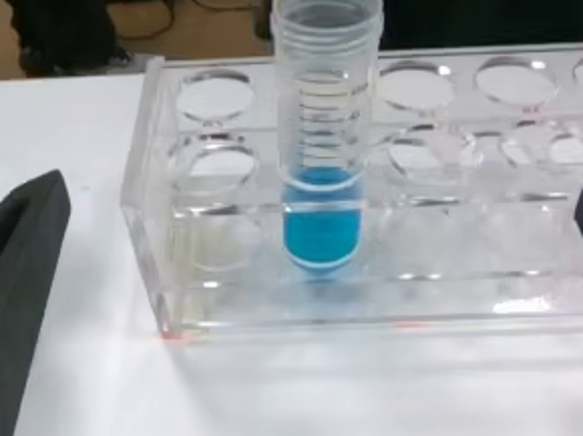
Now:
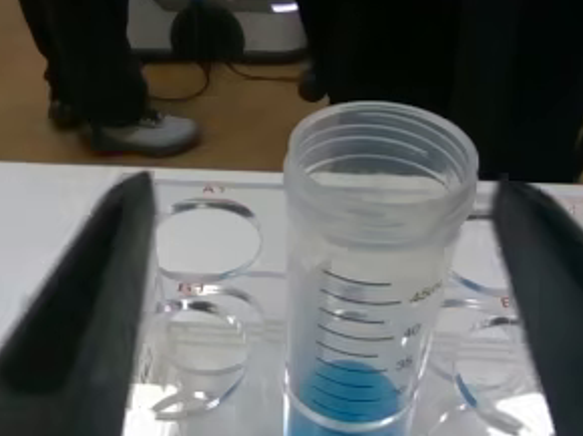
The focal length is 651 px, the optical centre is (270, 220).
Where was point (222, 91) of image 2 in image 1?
[187, 25]
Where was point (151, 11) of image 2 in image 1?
out of view
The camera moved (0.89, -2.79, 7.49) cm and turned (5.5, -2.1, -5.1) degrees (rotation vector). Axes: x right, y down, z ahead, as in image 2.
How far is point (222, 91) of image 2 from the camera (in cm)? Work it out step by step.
In image 1: (187, 25)
Lens distortion: small
Corrected for the turn = (187, 25) rotated by (-5.5, 2.1, 5.1) degrees = (227, 87)
Disparity in x = 227 - 222 = 5 px, too small to triangulate
Depth by eye ≈ 172.0 cm
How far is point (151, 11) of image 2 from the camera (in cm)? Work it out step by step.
In image 1: out of view, so can't triangulate
Depth by eye ≈ 180.1 cm
